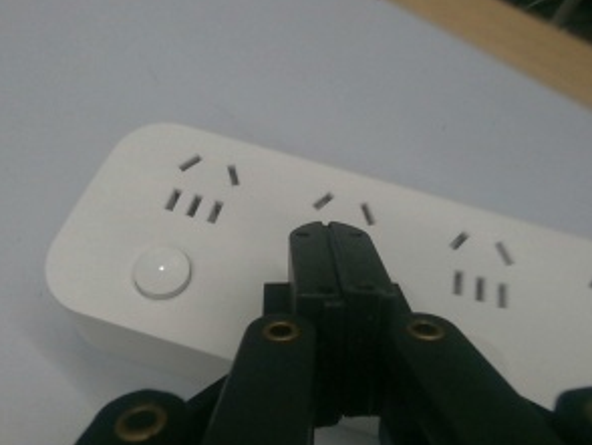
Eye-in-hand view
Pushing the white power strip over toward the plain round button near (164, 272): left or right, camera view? left
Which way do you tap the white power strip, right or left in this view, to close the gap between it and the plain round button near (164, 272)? left
